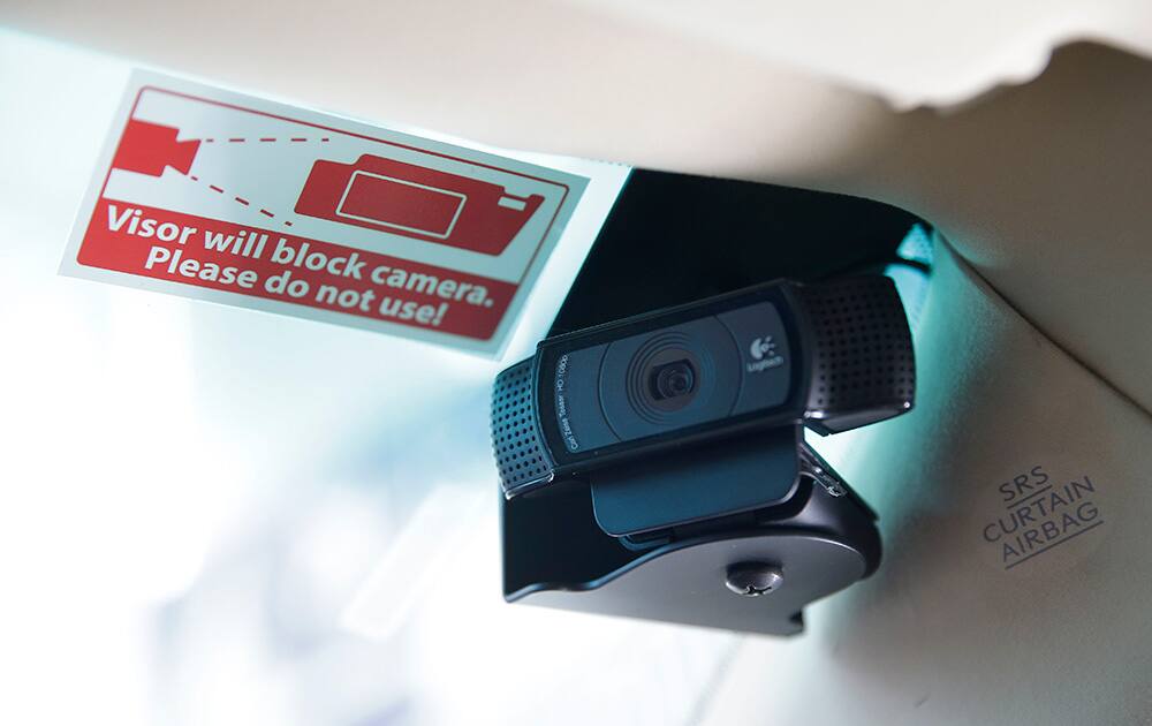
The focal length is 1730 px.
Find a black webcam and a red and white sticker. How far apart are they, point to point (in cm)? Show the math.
Black webcam: pixel (703, 376), depth ≈ 37.6 cm
Red and white sticker: pixel (315, 216), depth ≈ 38.0 cm
Difference across the image ≈ 9.2 cm
Depth difference = 38.0 - 37.6 = 0.4 cm
Total distance = sqrt(difference across the image^2 + depth difference^2) = sqrt(9.2^2 + 0.4^2) = 9.2 cm
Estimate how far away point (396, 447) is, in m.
0.43
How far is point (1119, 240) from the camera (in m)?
0.37
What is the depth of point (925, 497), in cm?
44.3
